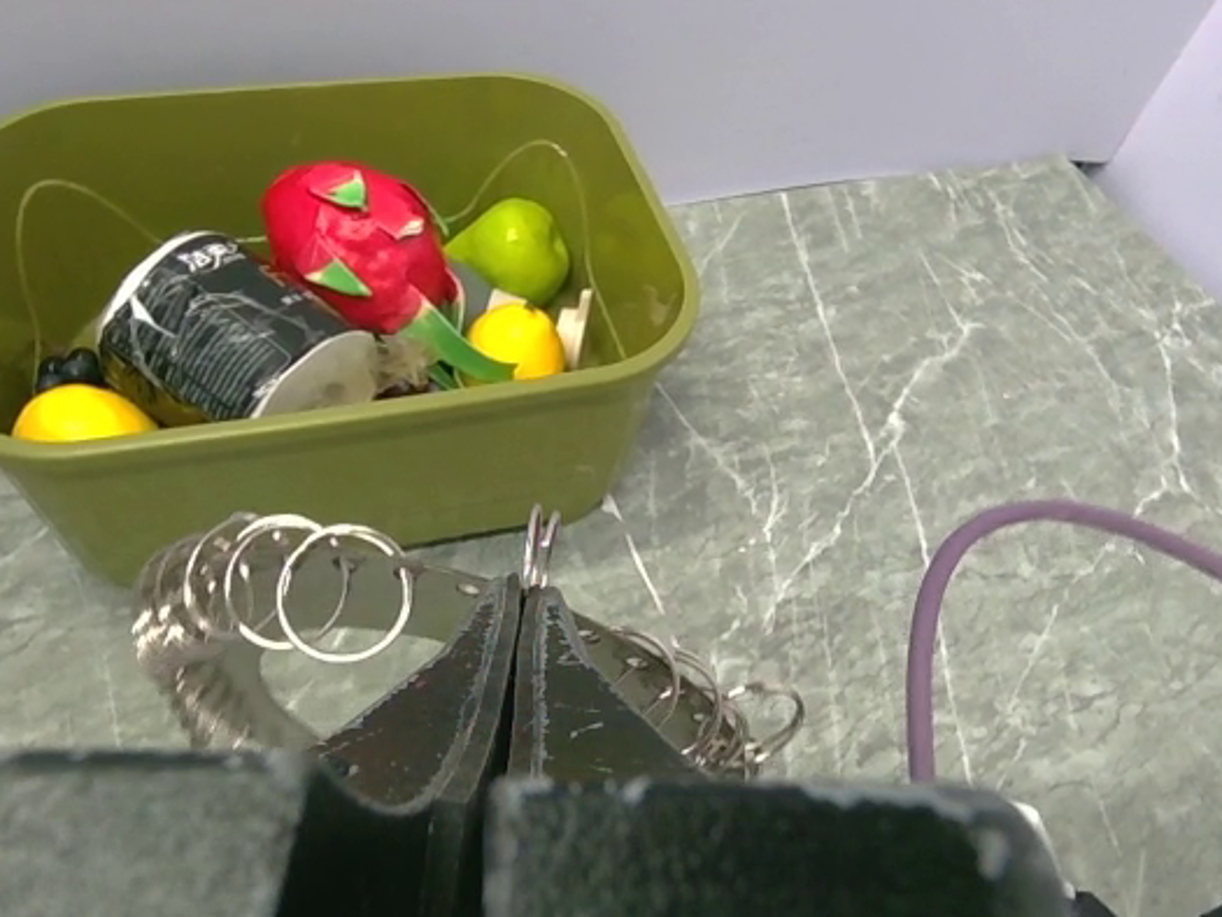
**Question:** If the image were rotated by four quarter turns, would the bin at column 424, row 468 sit on the right or left?
**Answer:** left

**Question:** Sorting the image centre and the red dragon fruit at column 347, row 229 by x ascending, which comes first, the object or the centre?
**Answer:** the object

**Question:** If the goal is to get the red dragon fruit at column 347, row 229 nearer the photo's vertical midline, should I tap its right or left side?
**Answer:** left

